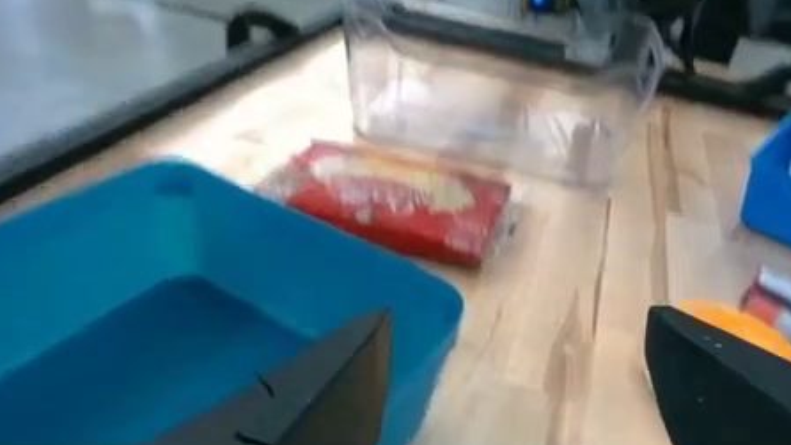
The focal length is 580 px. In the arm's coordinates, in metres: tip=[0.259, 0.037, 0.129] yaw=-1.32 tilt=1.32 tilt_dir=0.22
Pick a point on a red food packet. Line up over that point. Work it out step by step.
Red food packet: pixel (424, 210)
Spot straight below the gripper: below the image
Offset right in the image ≈ -0.025 m
Offset up in the image ≈ 0.233 m
Image right, in the arm's axes = (cos(yaw), sin(yaw)) = (cos(-1.32), sin(-1.32)) = (0.248, -0.969)
Image up, in the arm's axes = (-sin(yaw), cos(yaw)) = (0.969, 0.248)
Move = offset right · image right + offset up · image up = -0.025 · (0.248, -0.969) + 0.233 · (0.969, 0.248) = (0.220, 0.082) m
Target = tip + move = (0.259, 0.037) + (0.220, 0.082) = (0.479, 0.119) m
Length of the move = √(0.220² + 0.082²) = 0.235 m
Lined up to begin with (within 0.02 m)? 0.235 ≥ 0.02, so no
